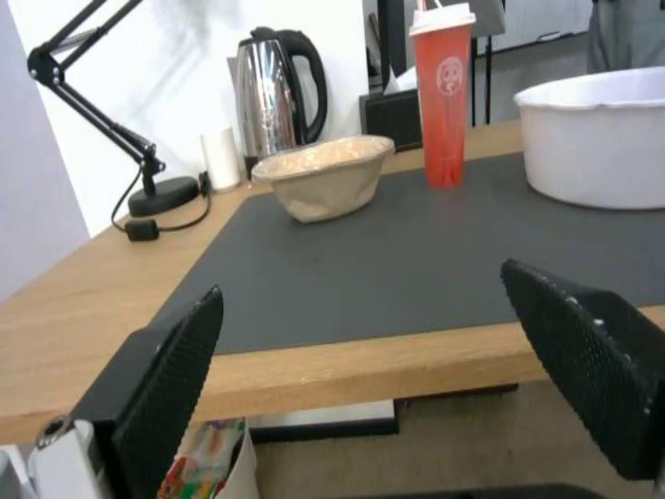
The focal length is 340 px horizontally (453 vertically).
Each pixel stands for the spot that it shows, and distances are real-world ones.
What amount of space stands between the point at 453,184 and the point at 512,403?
937 millimetres

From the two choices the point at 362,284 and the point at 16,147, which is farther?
the point at 16,147

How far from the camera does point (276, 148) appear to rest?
2.463 feet

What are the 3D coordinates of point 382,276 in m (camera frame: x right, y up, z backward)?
(0.054, -0.016, -0.350)

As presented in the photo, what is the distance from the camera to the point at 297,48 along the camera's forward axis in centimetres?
74.5

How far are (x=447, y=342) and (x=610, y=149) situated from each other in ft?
0.846

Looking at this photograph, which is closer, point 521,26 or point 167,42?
point 167,42

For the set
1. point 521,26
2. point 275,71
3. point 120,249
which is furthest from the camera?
point 521,26

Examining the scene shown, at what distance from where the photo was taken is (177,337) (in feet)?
0.294

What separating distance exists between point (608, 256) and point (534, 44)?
118.93 inches

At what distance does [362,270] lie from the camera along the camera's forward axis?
36.5cm

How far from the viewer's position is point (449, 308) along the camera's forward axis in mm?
290

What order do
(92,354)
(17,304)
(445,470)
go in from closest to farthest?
1. (92,354)
2. (17,304)
3. (445,470)

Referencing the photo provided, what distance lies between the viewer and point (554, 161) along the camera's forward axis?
0.400 meters

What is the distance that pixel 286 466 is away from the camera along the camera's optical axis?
1110mm

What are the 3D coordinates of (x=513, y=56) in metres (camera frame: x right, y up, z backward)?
(1.521, 1.245, -2.790)

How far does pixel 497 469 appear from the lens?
1007 millimetres

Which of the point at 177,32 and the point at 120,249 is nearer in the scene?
the point at 120,249

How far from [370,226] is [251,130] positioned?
40.4cm

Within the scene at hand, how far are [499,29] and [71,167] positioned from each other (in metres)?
1.801

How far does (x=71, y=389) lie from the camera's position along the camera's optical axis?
0.961ft

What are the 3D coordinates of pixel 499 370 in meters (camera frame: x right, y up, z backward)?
(0.121, -0.061, -0.243)

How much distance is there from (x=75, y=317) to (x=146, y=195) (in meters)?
0.373
